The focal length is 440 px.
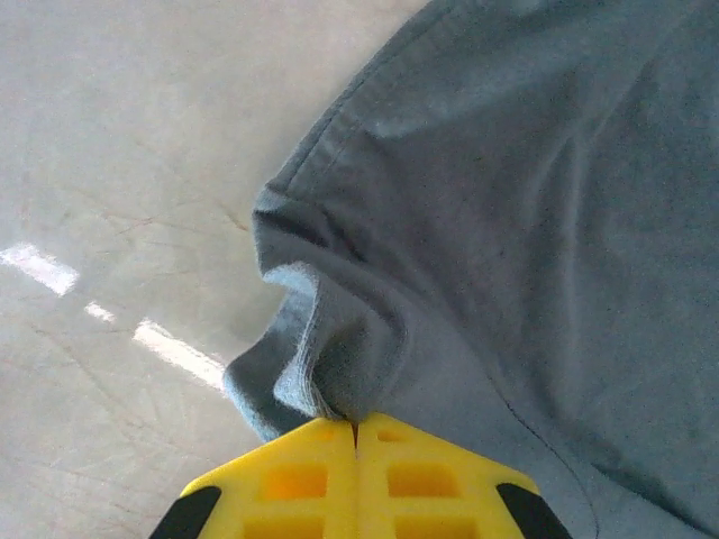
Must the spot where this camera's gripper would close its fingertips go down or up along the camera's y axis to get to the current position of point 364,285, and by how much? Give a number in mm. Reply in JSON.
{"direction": "up", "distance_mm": 31}

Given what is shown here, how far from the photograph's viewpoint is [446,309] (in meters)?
0.169

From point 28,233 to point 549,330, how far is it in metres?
0.190

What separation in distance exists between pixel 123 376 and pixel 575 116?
18.2 centimetres

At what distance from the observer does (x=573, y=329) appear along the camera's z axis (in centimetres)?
18.7

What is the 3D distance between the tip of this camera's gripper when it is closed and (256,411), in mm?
52

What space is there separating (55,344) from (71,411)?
27 millimetres

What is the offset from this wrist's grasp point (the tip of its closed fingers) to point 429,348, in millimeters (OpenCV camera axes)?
(27, -7, 68)

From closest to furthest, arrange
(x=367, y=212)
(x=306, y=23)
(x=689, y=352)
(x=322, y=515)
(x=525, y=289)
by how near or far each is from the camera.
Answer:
(x=322, y=515) → (x=306, y=23) → (x=367, y=212) → (x=525, y=289) → (x=689, y=352)

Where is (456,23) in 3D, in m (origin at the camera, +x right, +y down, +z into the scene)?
(0.032, -0.077, 0.135)

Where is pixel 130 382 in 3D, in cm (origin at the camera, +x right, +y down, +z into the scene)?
(-7.8, 3.9, 15.3)

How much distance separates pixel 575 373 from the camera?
19.6 cm

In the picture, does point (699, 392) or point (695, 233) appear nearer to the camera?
point (695, 233)

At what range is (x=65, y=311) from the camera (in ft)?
0.458

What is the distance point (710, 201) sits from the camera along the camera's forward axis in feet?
0.590

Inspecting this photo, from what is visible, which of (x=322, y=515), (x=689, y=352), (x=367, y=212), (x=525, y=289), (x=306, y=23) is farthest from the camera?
(x=689, y=352)

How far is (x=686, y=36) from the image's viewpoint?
15.4 centimetres

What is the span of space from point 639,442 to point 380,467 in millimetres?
214

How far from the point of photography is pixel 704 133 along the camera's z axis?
6.64 inches

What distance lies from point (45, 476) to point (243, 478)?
141 millimetres

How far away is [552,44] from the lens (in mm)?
143

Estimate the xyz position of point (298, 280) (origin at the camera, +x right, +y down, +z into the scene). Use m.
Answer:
(-0.016, 0.003, 0.126)

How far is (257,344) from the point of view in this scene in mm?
149

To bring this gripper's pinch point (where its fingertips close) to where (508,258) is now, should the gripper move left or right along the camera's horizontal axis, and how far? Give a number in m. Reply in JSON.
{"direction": "right", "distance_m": 0.059}

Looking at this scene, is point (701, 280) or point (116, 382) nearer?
point (116, 382)

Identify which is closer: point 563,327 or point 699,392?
point 563,327

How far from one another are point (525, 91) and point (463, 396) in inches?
4.58
